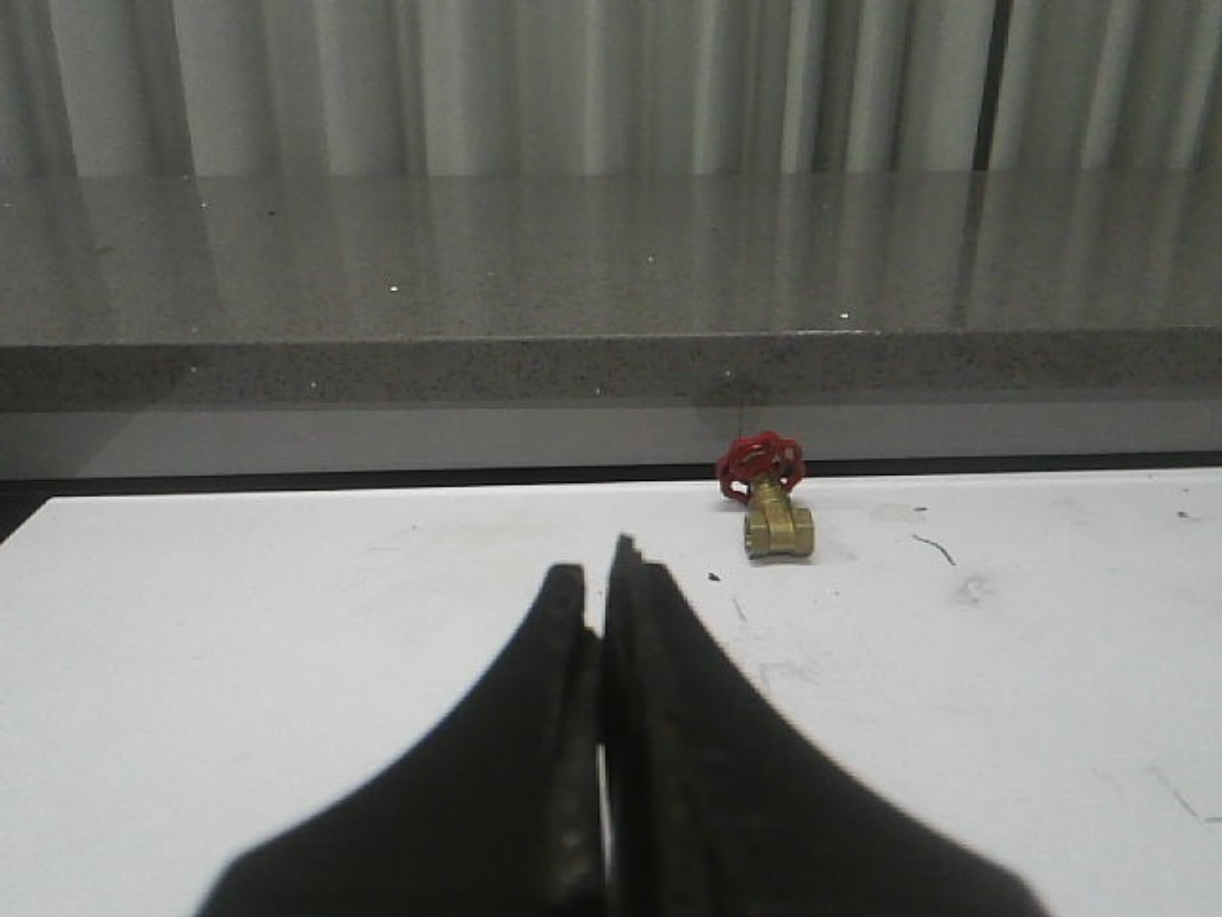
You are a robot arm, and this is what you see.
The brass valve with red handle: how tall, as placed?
40mm
